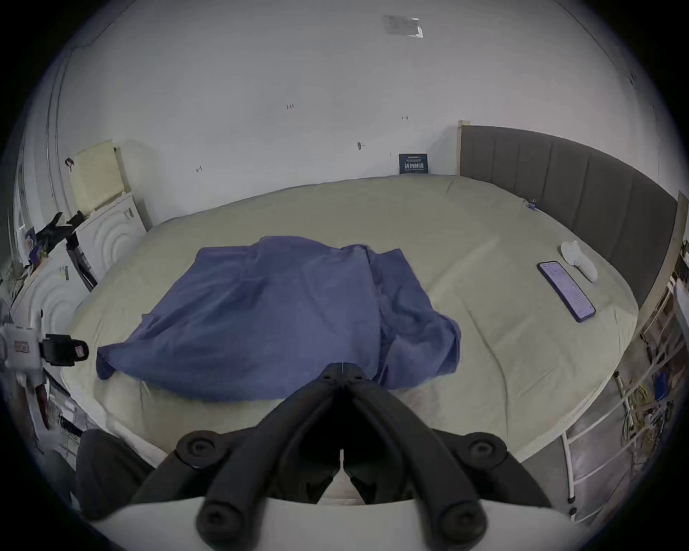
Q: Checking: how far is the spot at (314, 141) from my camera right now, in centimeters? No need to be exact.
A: Estimated at 94 cm.
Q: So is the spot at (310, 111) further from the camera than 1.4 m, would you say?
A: no
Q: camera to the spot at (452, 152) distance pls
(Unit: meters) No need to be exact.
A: I'd say 0.97 m.
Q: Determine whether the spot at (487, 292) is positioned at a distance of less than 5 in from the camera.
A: no
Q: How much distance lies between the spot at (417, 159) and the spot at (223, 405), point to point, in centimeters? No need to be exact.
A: It's about 130 cm.
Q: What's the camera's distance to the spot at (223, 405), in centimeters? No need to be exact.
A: Maybe 18 cm.
